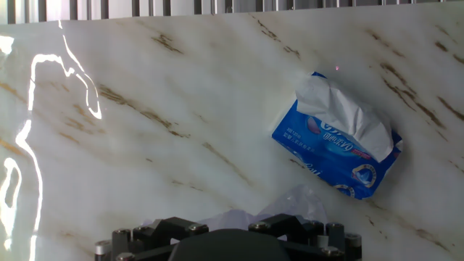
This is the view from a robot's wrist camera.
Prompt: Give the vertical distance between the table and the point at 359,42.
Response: About 0.0 cm.

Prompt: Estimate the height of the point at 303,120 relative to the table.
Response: About 5.1 cm.

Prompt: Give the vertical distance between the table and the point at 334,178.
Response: About 2.7 cm.

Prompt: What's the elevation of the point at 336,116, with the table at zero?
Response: About 6.0 cm.

